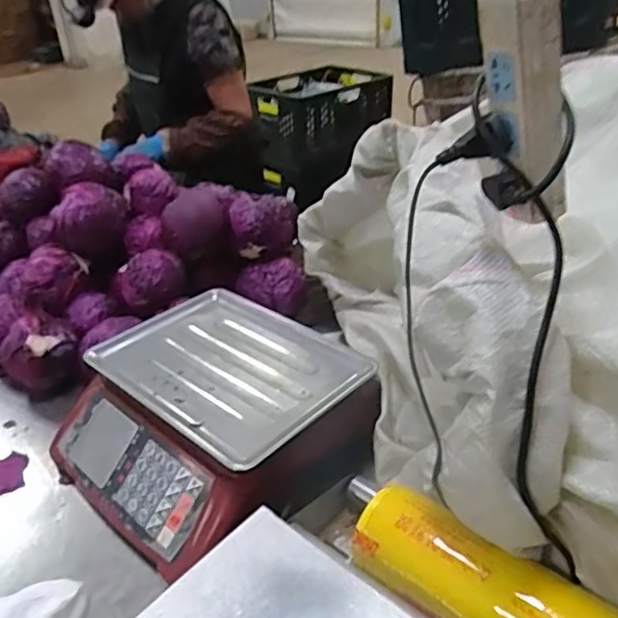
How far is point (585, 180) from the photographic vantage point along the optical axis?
665mm

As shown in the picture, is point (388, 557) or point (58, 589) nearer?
point (388, 557)

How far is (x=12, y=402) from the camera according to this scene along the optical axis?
93.7 centimetres

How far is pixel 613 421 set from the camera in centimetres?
46.1

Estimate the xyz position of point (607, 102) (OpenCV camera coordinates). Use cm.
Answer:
(36.7, -25.3, 74.6)

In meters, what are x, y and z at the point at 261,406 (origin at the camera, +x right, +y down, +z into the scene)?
(-0.057, 0.117, 0.730)

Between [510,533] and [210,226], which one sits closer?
[510,533]

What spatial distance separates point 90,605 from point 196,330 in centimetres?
37.3

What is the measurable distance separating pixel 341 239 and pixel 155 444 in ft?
1.551

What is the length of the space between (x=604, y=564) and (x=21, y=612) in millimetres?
549

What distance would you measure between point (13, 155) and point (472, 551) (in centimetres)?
156.1

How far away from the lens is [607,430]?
462 millimetres

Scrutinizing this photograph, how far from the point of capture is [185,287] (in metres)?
1.027

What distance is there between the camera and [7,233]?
1.121 metres

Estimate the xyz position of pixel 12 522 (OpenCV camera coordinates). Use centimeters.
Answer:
(-36.6, 26.3, 74.9)

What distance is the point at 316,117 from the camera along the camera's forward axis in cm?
258.8

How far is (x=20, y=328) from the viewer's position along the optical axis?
91.2cm

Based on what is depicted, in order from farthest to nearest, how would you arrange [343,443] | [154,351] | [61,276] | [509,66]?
[61,276] → [154,351] → [343,443] → [509,66]

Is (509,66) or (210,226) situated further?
(210,226)

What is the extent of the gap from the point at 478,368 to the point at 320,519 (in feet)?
1.075

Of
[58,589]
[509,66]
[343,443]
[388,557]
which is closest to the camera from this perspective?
[509,66]

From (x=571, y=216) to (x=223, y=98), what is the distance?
1.315 m

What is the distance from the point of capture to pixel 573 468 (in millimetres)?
469
